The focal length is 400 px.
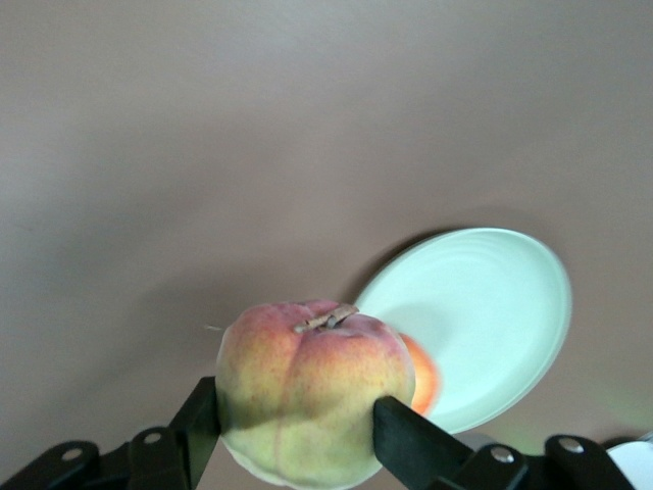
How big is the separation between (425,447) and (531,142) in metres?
0.29

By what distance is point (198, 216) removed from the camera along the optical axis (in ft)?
0.94

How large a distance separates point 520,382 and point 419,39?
0.34m

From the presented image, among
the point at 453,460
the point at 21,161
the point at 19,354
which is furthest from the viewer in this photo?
the point at 19,354

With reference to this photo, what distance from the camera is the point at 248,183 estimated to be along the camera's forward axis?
0.940ft

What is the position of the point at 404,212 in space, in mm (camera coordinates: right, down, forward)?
(62, -28, 322)

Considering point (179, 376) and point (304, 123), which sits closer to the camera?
point (304, 123)

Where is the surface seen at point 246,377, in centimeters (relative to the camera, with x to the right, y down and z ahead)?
(-2.8, 4.4, 13.2)

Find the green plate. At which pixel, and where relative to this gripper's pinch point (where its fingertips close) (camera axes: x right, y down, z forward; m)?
(490,316), offset (0.164, 0.007, 0.211)

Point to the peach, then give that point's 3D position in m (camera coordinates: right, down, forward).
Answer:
(311,393), at (-0.005, 0.046, 0.125)

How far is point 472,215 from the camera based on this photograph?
33.8cm

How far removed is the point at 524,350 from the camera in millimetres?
395

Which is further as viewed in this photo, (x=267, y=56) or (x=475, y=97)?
(x=475, y=97)

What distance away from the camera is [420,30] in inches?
10.71

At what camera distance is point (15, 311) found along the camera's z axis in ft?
0.93

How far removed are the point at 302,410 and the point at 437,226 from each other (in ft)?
0.80

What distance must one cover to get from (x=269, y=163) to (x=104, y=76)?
0.12m

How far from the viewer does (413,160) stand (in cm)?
30.7

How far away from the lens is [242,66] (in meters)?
0.26
